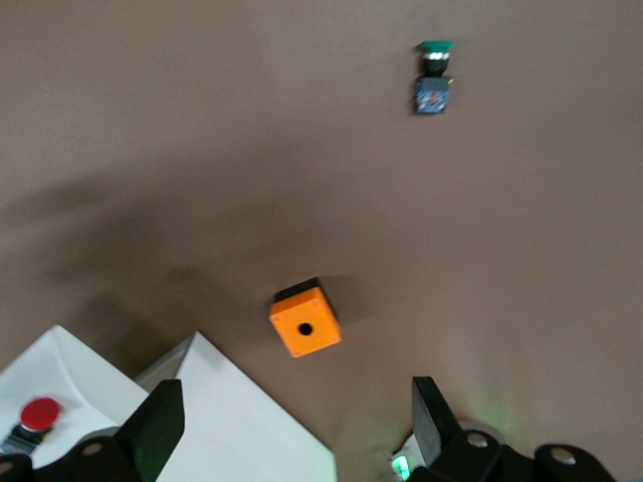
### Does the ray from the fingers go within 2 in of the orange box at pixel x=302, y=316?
no

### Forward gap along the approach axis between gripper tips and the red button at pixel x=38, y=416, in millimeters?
~266 mm

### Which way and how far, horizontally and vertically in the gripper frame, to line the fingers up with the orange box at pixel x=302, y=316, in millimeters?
left: 14 mm; down: 84 mm

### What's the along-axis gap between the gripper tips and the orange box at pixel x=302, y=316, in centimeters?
~36.0 cm

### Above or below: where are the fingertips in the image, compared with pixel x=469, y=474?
above

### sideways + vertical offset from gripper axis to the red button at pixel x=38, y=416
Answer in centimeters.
left: 31.6 cm; down: 17.2 cm

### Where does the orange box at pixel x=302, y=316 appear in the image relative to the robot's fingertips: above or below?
above

